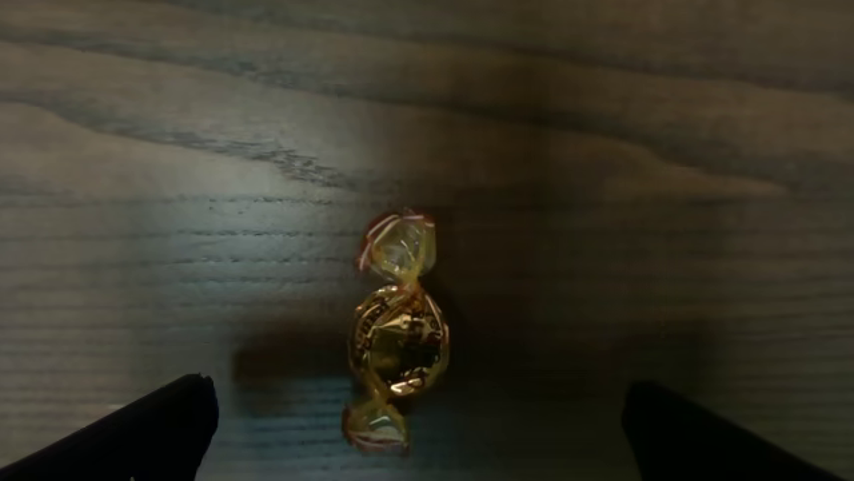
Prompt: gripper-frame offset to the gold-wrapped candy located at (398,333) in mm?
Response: 6 mm left, 12 mm up and 1 mm forward.

